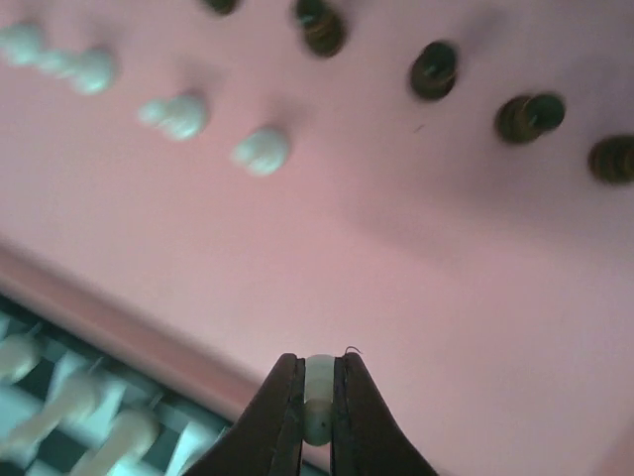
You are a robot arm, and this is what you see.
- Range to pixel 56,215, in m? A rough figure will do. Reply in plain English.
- Pixel 56,215 has a depth from the camera of 0.17 m.
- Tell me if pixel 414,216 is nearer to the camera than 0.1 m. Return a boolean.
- False
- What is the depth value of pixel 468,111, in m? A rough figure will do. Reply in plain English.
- From the lens, pixel 468,111 is about 0.13 m away.
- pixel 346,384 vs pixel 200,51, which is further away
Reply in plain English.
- Of pixel 346,384 and pixel 200,51, the more remote from the camera is pixel 200,51.
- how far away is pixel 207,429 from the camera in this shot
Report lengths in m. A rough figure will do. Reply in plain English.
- In this image, the depth of pixel 207,429 is roughly 0.16 m.
